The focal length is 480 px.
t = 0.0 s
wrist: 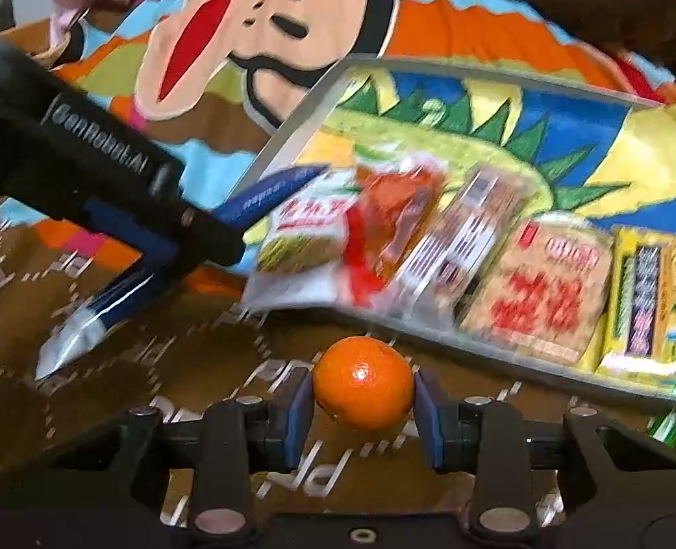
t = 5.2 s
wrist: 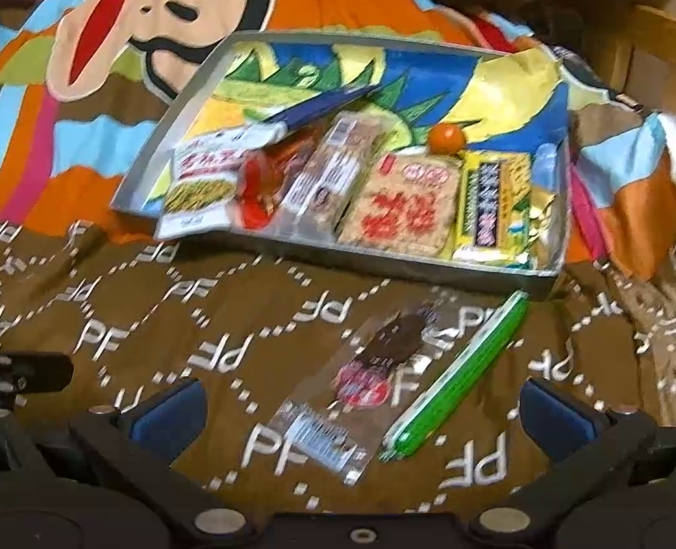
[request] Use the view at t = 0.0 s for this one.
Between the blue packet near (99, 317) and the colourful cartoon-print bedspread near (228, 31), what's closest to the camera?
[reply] The blue packet
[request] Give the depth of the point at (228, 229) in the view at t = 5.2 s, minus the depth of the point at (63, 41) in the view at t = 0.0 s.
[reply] -29.8 cm
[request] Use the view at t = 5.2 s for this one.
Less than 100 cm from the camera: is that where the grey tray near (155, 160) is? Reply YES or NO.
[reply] YES
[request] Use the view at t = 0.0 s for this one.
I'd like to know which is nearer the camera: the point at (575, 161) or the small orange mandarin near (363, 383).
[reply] The small orange mandarin near (363, 383)
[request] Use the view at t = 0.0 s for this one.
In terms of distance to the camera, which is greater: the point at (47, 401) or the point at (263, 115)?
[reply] The point at (263, 115)
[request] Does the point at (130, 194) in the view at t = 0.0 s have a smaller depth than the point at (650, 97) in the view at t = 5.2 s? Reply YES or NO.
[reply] YES
